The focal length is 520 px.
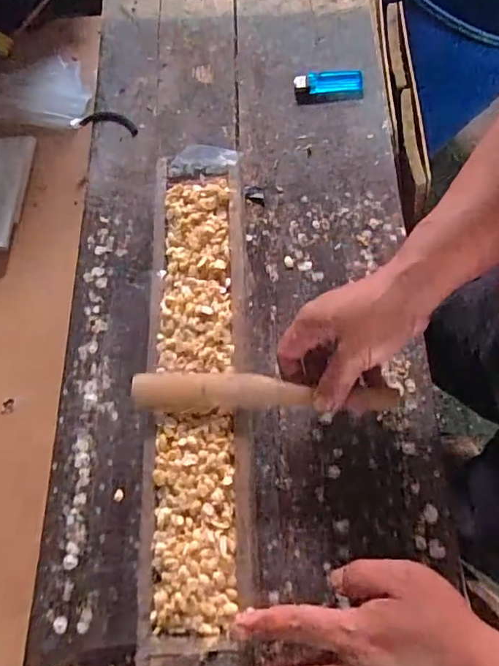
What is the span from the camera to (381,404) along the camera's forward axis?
0.443 m

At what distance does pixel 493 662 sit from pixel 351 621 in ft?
0.299

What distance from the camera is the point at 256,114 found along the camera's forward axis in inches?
22.56

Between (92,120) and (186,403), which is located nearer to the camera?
(186,403)

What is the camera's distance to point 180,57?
584 millimetres

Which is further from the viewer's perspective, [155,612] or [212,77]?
[212,77]

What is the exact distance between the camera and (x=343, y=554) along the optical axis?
48.2 centimetres

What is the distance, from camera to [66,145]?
0.591 metres

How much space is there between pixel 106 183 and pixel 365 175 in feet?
0.951

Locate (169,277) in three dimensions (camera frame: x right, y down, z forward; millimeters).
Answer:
(-76, -59, 504)

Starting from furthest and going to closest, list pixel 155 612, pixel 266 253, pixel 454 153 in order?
pixel 454 153
pixel 266 253
pixel 155 612

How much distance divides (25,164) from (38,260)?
0.405 ft

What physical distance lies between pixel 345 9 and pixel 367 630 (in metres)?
0.641

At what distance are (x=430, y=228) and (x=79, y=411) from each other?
14.02 inches

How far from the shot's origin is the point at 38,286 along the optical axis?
56.4cm

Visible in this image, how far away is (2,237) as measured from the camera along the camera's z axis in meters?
0.580

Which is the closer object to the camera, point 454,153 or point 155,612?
point 155,612

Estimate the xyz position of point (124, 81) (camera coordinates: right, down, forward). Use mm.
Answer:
(-154, -309, 589)

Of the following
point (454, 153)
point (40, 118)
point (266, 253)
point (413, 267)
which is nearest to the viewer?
point (413, 267)

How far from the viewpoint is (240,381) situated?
458 millimetres

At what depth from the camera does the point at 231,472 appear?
1.520ft

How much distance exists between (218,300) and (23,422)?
0.227m

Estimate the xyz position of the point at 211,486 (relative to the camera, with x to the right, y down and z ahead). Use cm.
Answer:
(-2.9, 11.3, 46.0)
